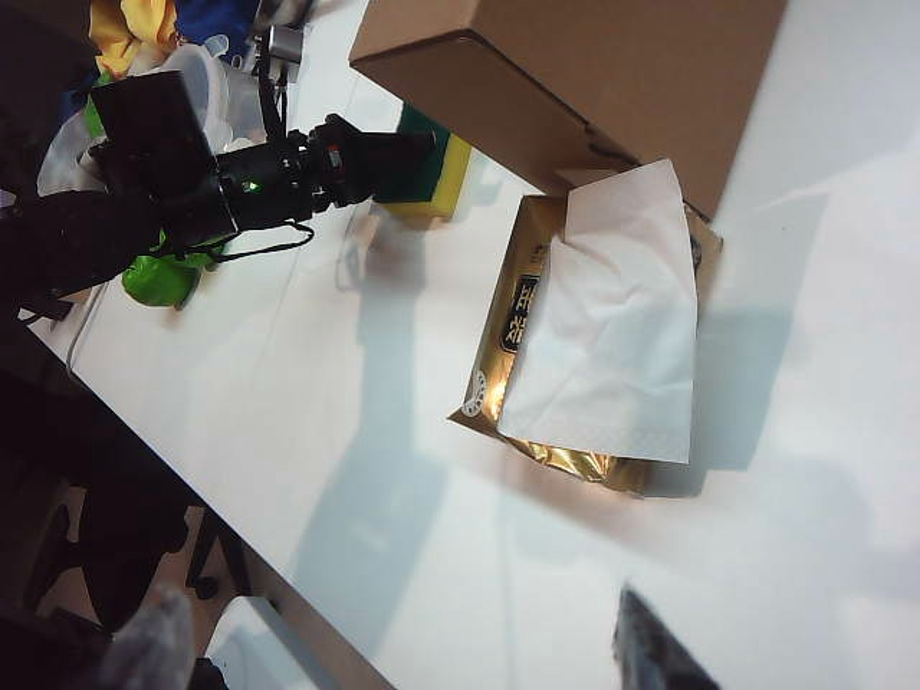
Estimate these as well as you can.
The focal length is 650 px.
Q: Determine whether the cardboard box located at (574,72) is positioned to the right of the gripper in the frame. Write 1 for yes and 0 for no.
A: 1
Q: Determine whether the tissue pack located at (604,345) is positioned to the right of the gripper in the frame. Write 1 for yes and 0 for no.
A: 1
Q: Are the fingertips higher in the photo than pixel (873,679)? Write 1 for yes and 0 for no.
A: 1
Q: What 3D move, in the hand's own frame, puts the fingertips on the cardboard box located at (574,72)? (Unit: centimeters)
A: 4.5 to the right, then 3.8 up, then 20.9 forward
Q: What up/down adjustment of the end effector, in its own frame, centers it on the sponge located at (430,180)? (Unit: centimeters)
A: 6.8 down
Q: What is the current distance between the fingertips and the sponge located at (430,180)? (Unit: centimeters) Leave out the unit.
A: 41.7
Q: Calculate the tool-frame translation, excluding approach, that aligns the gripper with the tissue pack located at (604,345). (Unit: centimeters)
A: 6.6 to the right, then 7.2 down
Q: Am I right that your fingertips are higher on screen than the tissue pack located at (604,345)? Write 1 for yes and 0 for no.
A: 0
